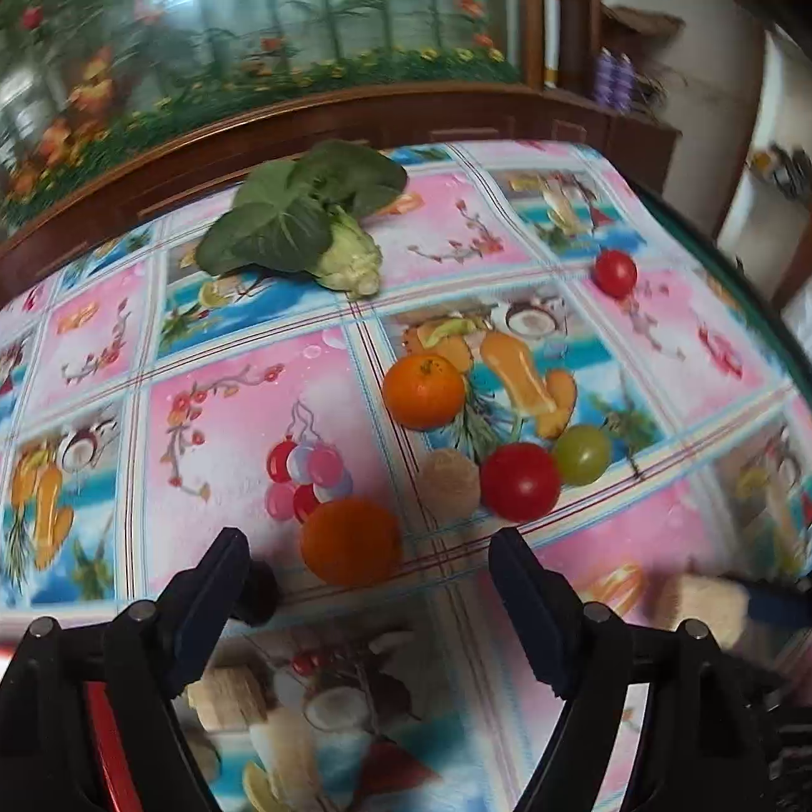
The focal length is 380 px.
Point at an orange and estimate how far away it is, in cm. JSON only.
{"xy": [351, 541], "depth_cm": 11.6}
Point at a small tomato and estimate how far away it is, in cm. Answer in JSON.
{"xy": [615, 273], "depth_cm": 19.2}
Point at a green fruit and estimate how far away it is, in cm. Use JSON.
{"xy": [581, 455], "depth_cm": 13.5}
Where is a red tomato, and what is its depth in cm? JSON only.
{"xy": [520, 481], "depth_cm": 12.7}
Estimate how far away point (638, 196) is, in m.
0.280
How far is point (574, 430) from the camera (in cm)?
13.9
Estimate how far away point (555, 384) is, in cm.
17.6
